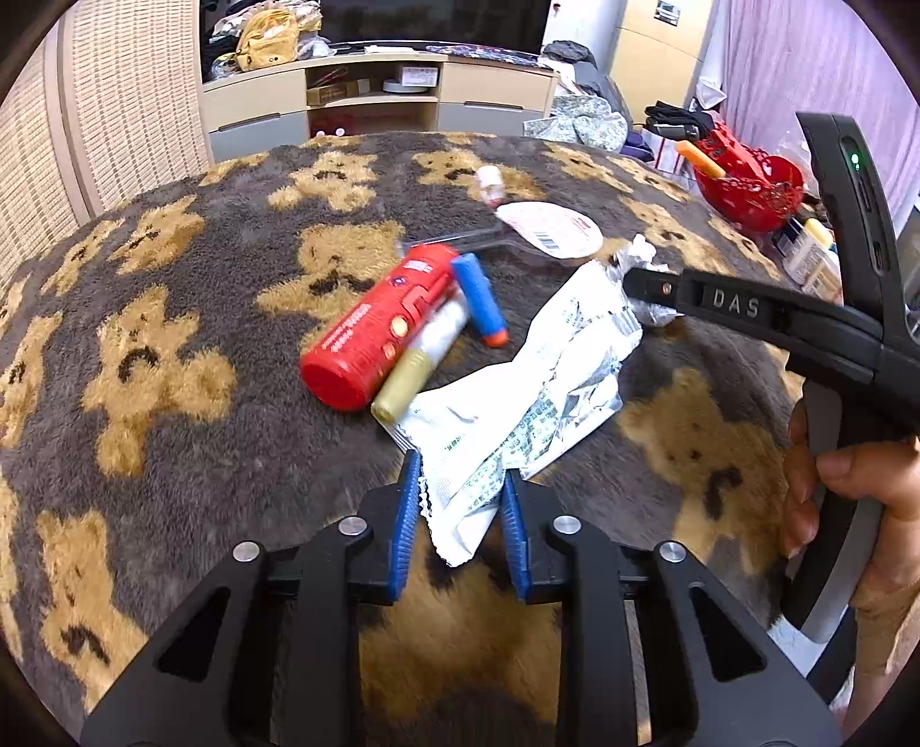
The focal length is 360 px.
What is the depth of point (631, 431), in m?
0.15
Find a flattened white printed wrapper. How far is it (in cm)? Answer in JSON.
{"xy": [517, 397], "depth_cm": 12.6}
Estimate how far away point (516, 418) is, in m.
0.12
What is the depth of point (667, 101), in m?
1.16
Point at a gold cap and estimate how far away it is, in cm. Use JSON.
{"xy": [420, 362], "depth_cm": 14.0}
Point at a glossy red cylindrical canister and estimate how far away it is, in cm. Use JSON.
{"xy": [382, 324], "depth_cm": 13.2}
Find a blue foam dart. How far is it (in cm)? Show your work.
Position in the image: (476, 299)
Edge pixels: (462, 255), (498, 346)
Size in the image = sqrt((498 - 462)^2 + (346 - 255)^2) = 98 px
Physical size ≈ 4.6 cm
Distance = focal length * physical size / size in the image = 360 * 4.6 / 98 = 16.9 cm
